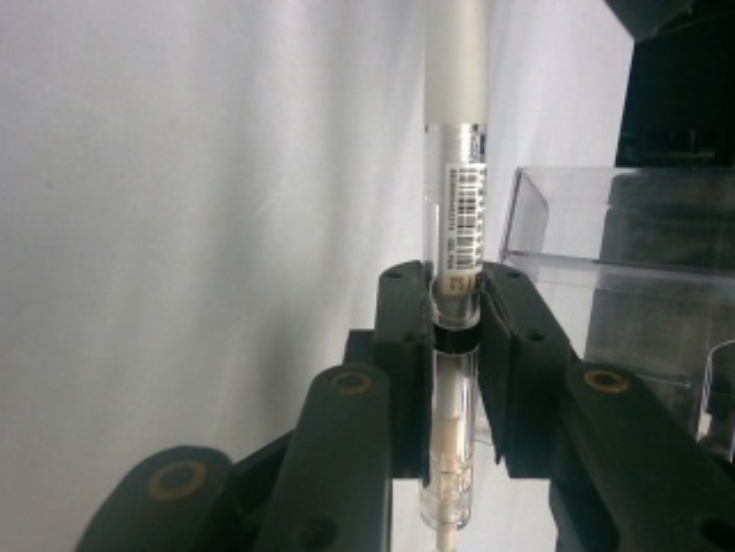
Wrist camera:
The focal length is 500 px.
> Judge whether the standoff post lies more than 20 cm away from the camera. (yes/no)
The camera can't see the standoff post from here.
